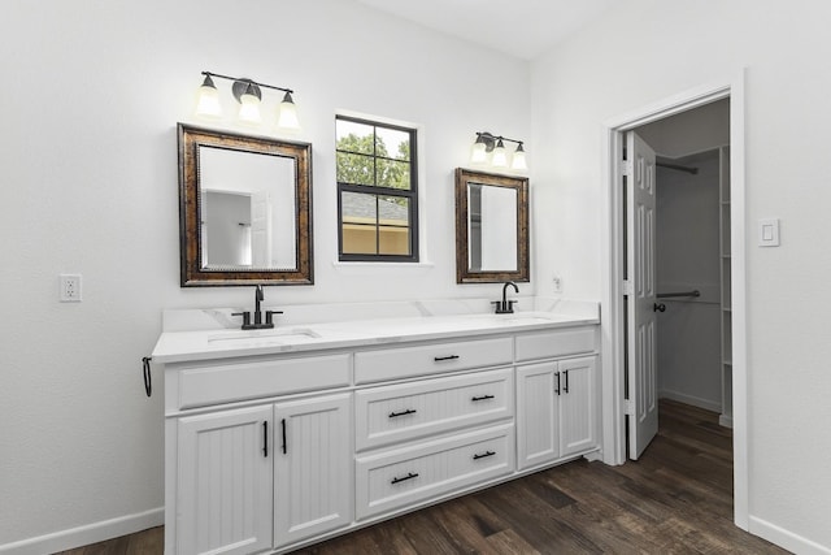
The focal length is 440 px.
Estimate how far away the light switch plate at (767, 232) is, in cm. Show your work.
Opposite edges: (768, 218), (768, 247)
Actual size ~ 12.0 cm
Size in the image = 247 - 218 = 29 px
Distance from the camera = focal length * actual size / size in the image = 440 * 12.0 / 29 = 182.1 cm
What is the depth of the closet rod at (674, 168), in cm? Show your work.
Opposite edges: (656, 164), (698, 171)
Actual size ~ 34.9 cm
Size in the image = sqrt((698 - 656)**2 + (171 - 164)**2) = 43 px
Distance from the camera = focal length * actual size / size in the image = 440 * 34.9 / 43 = 357.1 cm
